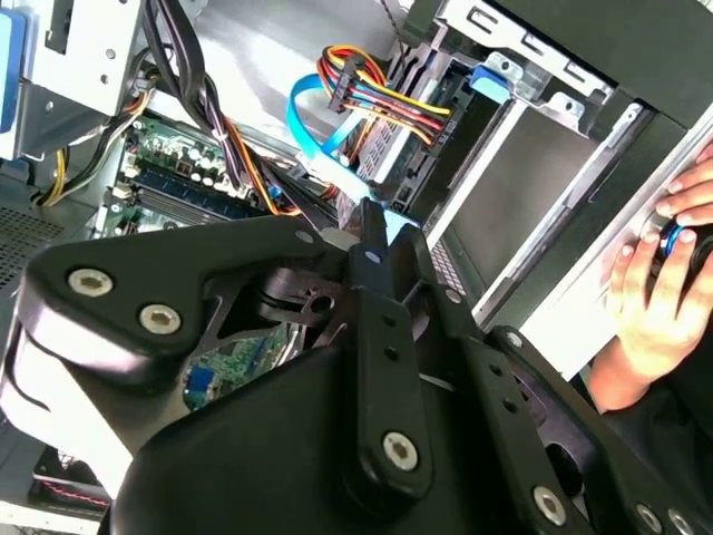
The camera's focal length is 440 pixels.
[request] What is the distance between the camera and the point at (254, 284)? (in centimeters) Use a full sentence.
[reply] The point at (254, 284) sits 10.4 centimeters from the camera.
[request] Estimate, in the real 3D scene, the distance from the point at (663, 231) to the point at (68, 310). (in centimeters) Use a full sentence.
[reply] The real-world distance between the point at (663, 231) and the point at (68, 310) is approximately 47.2 centimeters.
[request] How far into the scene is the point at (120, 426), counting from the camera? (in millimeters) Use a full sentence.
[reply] The point at (120, 426) has a depth from the camera of 63 millimeters.
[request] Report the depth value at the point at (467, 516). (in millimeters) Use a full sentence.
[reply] From the viewpoint of this photo, the point at (467, 516) is 67 millimeters away.
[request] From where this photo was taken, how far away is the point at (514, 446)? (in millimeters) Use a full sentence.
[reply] Relative to the camera, the point at (514, 446) sits at a depth of 74 millimeters.
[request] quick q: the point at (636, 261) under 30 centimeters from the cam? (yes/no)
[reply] no
